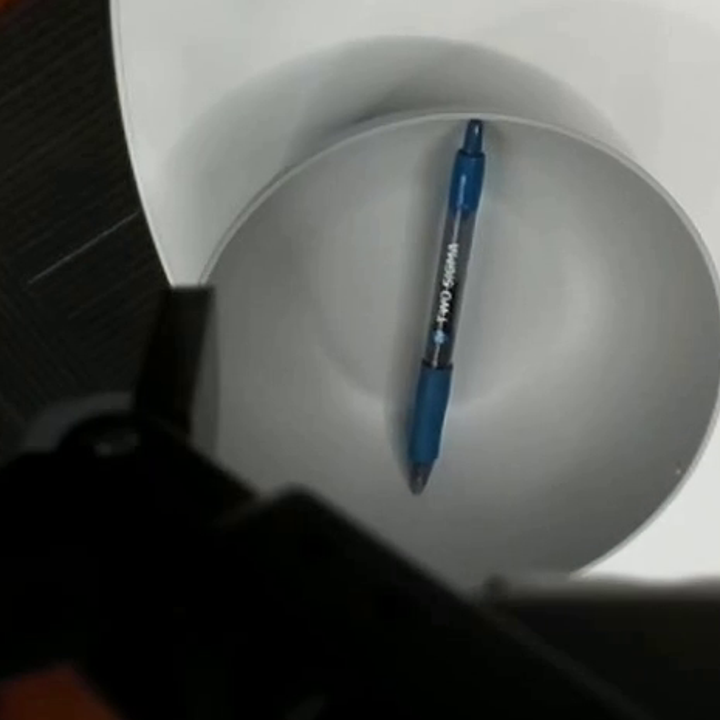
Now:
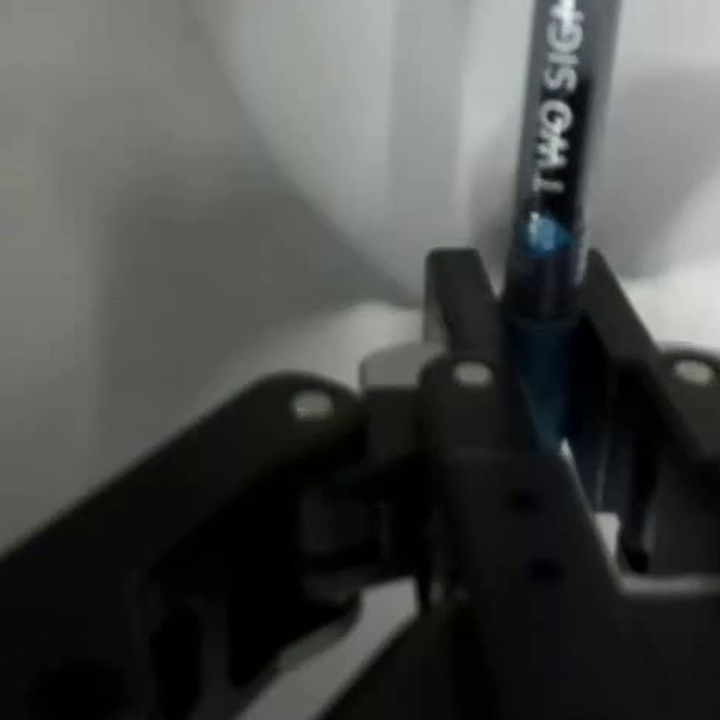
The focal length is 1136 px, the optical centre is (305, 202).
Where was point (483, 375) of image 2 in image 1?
on the gripper
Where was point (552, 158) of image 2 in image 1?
[444, 332]
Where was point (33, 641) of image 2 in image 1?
on the gripper
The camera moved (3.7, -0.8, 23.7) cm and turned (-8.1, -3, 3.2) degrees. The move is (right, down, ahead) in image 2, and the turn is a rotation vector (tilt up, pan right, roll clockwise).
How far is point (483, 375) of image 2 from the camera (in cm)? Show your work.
Same point in image 1: it moves with the camera, so can't triangulate
Estimated depth ~ 12.8 cm
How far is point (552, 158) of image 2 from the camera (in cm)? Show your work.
Same point in image 1: (444, 332)
Lens distortion: small
With the camera's turn undone = (444, 332) rotated by (8.1, 3, -3.2) degrees = (507, 162)
Parallax in x = 507 - 552 = -45 px
Pixels from centre = 507 - 305 = 202 px
Depth = (focal length * move right - pixels from centre * move ahead) / parallax = (1136 * 3.7 - 202 * 23.7) / (-45) = (4203.2 - 4787.4) / (-45) = -584.2 / (-45) = 13.0 cm
